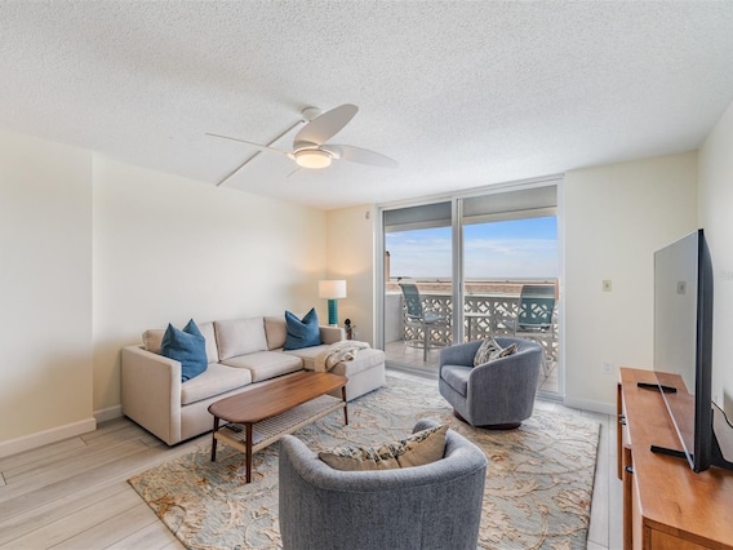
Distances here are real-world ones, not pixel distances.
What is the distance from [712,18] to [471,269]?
9.93ft

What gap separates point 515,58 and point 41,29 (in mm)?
2223

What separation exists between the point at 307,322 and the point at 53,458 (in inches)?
97.6

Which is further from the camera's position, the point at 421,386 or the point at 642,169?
the point at 421,386

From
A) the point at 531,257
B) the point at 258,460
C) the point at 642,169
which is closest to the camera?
the point at 258,460

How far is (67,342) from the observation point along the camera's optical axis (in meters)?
2.68

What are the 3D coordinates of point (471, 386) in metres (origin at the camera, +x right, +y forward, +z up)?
(0.87, 2.80, -0.93)

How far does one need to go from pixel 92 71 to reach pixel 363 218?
363 centimetres

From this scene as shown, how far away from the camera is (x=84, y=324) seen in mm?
2770

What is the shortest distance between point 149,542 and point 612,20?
324cm

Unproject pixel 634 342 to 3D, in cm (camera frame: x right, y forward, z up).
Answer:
(249, 322, -63)

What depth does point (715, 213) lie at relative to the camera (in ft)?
7.91

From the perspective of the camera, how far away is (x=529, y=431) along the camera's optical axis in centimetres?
288

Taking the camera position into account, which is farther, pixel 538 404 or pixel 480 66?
pixel 538 404

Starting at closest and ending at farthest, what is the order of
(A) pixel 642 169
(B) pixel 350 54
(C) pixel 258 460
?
(B) pixel 350 54, (C) pixel 258 460, (A) pixel 642 169

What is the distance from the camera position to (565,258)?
3.55 m

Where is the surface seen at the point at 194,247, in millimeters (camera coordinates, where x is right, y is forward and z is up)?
(-1963, 3713, 316)

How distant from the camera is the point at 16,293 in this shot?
2.43 meters

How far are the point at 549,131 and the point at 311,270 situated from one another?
3.64 metres

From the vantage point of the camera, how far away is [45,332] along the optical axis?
2.56m

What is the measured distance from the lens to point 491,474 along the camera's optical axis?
7.38 feet

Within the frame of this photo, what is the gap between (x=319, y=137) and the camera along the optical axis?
195 centimetres
